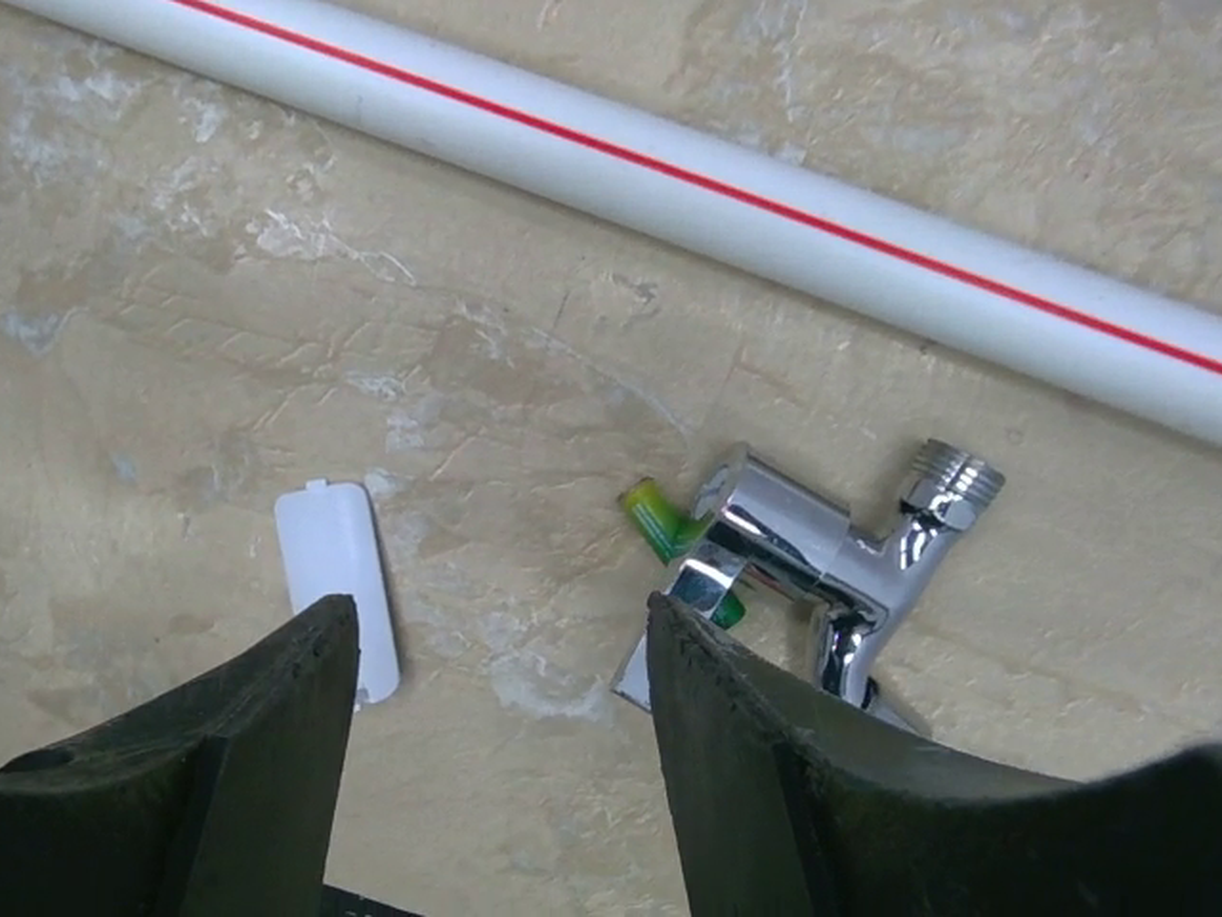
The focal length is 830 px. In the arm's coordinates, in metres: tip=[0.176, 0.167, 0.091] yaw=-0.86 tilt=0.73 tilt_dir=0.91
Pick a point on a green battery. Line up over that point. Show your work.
Green battery: at (659, 520)
Going straight down, the gripper lands at: (552, 540)
Gap right in the image ~ 0.028 m
Gap up in the image ~ 0.008 m
Image right, in the arm's axes = (cos(yaw), sin(yaw)) = (cos(-0.86), sin(-0.86)) = (0.652, -0.758)
Image up, in the arm's axes = (-sin(yaw), cos(yaw)) = (0.758, 0.652)
Move = gap right * image right + gap up * image up = 0.028 * (0.652, -0.758) + 0.008 * (0.758, 0.652) = (0.024, -0.016) m
Target = tip + move = (0.176, 0.167) + (0.024, -0.016) = (0.200, 0.151) m
Length of the move = sqrt(0.024**2 + (-0.016)**2) = 0.029 m
Lined up already (within 0.02 m)? 0.029 >= 0.02, so no
